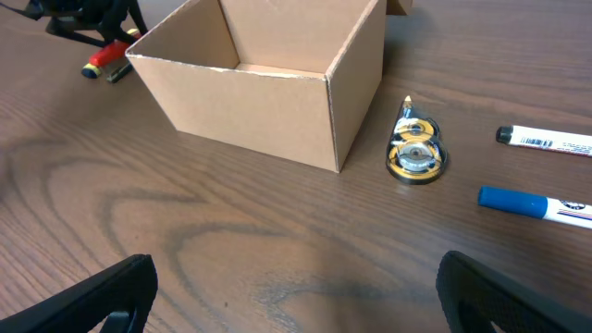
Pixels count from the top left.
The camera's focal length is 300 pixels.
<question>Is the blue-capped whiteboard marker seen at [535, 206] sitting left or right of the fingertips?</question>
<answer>right</answer>
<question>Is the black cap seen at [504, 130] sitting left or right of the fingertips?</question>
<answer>right</answer>
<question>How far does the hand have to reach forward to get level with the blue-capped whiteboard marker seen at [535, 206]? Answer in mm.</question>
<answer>100 millimetres</answer>
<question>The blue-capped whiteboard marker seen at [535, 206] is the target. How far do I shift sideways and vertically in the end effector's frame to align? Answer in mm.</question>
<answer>162 millimetres right, 37 millimetres down</answer>
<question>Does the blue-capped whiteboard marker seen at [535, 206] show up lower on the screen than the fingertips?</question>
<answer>no</answer>
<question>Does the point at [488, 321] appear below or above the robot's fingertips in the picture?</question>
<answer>below</answer>
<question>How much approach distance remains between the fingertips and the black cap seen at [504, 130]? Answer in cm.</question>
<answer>16.1 centimetres</answer>
